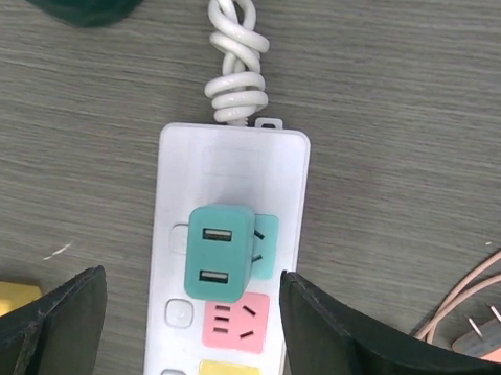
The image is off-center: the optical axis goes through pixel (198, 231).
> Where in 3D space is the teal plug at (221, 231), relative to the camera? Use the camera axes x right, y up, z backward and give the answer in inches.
(0.4, 0.0, -6.7)
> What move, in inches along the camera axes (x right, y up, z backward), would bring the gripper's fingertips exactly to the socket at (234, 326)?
(0.9, -1.3, -2.8)
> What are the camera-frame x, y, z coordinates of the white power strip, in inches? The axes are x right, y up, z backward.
(0.3, -2.9, -8.9)
